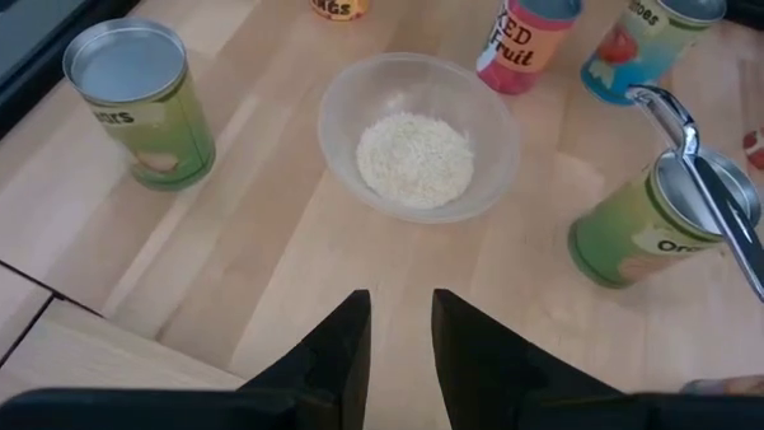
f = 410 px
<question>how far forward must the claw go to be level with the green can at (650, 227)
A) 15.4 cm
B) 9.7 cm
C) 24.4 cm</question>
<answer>A)</answer>
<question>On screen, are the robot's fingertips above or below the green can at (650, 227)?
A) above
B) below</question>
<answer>B)</answer>
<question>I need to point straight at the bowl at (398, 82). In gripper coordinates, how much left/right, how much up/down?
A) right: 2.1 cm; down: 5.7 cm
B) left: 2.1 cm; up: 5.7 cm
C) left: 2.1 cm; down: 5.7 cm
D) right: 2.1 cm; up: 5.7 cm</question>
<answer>D)</answer>
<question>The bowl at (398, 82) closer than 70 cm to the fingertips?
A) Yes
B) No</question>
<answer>A)</answer>
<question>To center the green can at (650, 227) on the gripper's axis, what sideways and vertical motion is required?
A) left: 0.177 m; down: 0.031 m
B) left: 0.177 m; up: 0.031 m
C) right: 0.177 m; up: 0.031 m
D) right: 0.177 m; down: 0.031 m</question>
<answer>D)</answer>
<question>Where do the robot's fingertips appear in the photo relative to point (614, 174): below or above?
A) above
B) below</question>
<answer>B)</answer>
